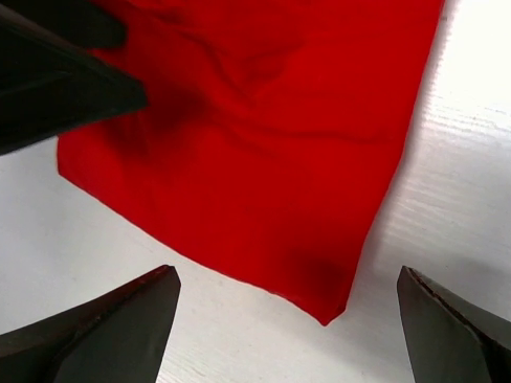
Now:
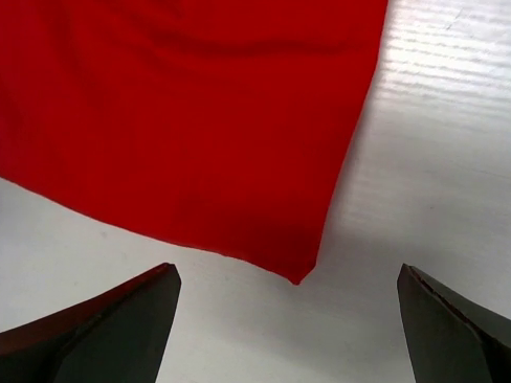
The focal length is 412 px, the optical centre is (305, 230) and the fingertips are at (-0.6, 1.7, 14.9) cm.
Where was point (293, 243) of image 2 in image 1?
[326, 288]
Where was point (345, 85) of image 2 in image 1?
[375, 167]
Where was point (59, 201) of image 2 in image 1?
[155, 237]
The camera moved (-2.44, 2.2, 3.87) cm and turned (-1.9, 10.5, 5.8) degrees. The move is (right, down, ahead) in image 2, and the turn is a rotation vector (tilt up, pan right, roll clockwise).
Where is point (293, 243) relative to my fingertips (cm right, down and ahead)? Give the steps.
Same point in image 1: (326, 288)
Lens distortion: small
Corrected for the turn = (326, 288) rotated by (1.9, -10.5, -5.8) degrees = (255, 276)
Disparity in x = 255 - 293 = -38 px
Pixels from centre = 255 - 305 = -50 px
Depth = (focal length * move right - pixels from centre * move ahead) / disparity = (412 * (-2.44) - (-50) * 3.87) / (-38) = (-1005.28 - (-193.5)) / (-38) = -811.78 / (-38) = 21.4 cm
Right of the camera = (x - centre x) * depth / focal length = (293 - 305) * 21.4 / 412 = -0.6 cm
Down from the camera = (y - centre y) * depth / focal length = (243 - 230) * 21.4 / 412 = 0.7 cm
Offset = (right, down, depth) - fingertips = (-0.6, 0.7, 21.4) - (-0.6, 1.7, 14.9) = (0.0, -1.0, 6.5) cm
Between the fingers? no
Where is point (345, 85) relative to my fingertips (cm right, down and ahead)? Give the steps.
Same point in image 1: (375, 167)
Lens distortion: small
Corrected for the turn = (375, 167) rotated by (1.9, -10.5, -5.8) degrees = (292, 151)
Disparity in y = 151 - 85 = 66 px
Pixels from centre = 151 - 230 = -79 px
Depth = (focal length * move down - pixels from centre * move ahead) / disparity = (412 * 2.2 - (-79) * 3.87) / 66 = (906.4 - (-305.73)) / 66 = 1212.13 / 66 = 18.4 cm
Right of the camera = (x - centre x) * depth / focal length = (345 - 305) * 18.4 / 412 = 1.8 cm
Down from the camera = (y - centre y) * depth / focal length = (85 - 230) * 18.4 / 412 = -6.5 cm
Offset = (right, down, depth) - fingertips = (1.8, -6.5, 18.4) - (-0.6, 1.7, 14.9) = (2.4, -8.2, 3.5) cm
Between the fingers? no
